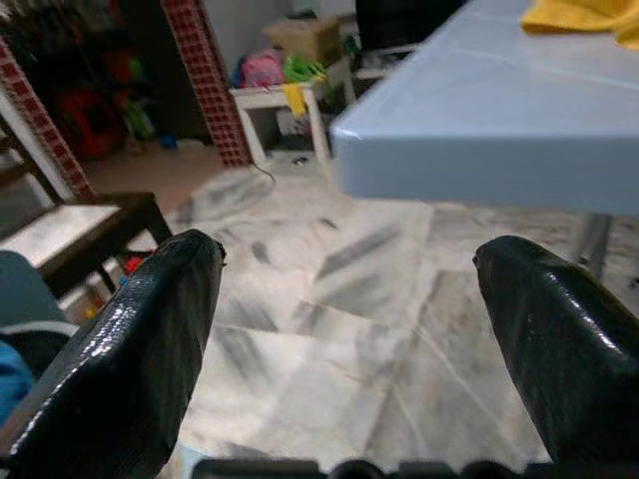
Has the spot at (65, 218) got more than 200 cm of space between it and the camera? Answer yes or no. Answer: no
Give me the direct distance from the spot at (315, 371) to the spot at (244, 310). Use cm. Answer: 33.8 cm
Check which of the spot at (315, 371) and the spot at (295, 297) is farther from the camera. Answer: the spot at (295, 297)
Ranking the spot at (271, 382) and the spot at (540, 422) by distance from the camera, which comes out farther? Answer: the spot at (271, 382)
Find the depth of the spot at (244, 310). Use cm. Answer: 123.8 cm
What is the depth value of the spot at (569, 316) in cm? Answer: 6.8 cm
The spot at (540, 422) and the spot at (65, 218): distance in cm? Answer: 128.1 cm
